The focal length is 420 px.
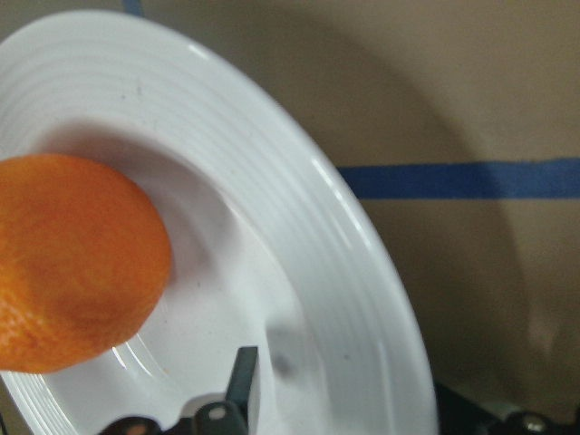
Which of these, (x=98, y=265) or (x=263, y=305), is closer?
(x=98, y=265)

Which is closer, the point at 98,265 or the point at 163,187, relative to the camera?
the point at 98,265

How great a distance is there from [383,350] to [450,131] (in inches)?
2.25

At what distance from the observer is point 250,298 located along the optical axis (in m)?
0.149

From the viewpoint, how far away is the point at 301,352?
0.138 meters

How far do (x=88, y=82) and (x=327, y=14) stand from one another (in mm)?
73

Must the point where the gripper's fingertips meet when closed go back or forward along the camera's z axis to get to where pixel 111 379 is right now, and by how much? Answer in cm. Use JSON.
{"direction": "forward", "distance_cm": 4.1}

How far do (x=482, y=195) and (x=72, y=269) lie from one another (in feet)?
0.367

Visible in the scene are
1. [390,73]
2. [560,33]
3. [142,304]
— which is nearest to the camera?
[560,33]

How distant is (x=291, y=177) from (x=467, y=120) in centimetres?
4.8

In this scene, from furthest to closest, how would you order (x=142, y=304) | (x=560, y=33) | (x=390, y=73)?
1. (x=142, y=304)
2. (x=390, y=73)
3. (x=560, y=33)

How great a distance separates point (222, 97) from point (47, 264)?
6.6cm

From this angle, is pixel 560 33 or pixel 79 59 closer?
pixel 560 33

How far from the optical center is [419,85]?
109 millimetres

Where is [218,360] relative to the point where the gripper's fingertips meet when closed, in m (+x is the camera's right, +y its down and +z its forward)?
(-0.041, -0.001, 0.008)

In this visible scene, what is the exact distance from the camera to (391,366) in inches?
3.81

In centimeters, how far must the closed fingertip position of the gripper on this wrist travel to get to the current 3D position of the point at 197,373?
5.5

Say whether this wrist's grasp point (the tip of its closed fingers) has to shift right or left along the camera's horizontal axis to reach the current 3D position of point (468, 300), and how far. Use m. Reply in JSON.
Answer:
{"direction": "right", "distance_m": 0.037}

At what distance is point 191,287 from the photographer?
16.4 centimetres

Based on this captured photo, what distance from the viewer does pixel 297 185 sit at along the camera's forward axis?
3.72 inches

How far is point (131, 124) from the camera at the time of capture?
0.411 ft

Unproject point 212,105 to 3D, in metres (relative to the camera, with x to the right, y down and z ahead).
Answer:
(-0.019, -0.027, 0.101)

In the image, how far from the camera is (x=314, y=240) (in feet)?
0.320

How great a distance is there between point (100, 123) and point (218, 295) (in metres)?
0.072

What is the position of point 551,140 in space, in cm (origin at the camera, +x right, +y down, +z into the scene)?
(6.0, -1.8, 9.8)

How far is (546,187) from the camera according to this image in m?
0.101

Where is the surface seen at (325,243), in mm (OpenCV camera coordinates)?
(8, 6, 96)
